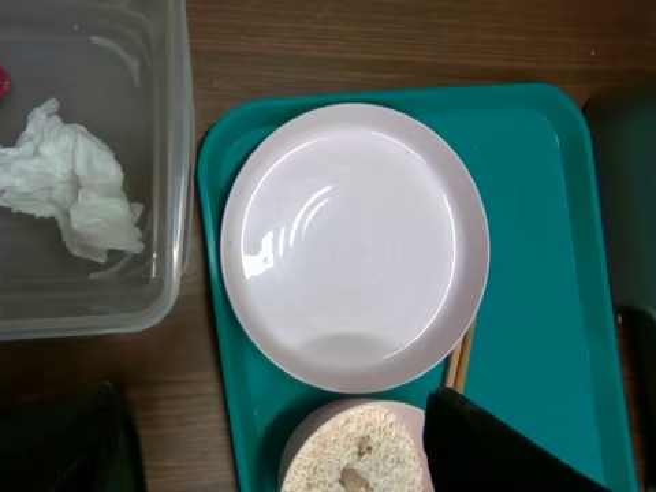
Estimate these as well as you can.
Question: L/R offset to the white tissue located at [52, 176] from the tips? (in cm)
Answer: 11 cm left, roughly.

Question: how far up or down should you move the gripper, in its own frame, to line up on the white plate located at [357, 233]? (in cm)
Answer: It's 5 cm down in the gripper's frame.

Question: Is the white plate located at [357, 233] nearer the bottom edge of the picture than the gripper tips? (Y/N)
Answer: N.

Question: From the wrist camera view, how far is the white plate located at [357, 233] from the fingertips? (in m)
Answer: About 0.22 m straight-line.

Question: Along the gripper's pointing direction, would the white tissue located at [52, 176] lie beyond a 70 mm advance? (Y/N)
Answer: Y

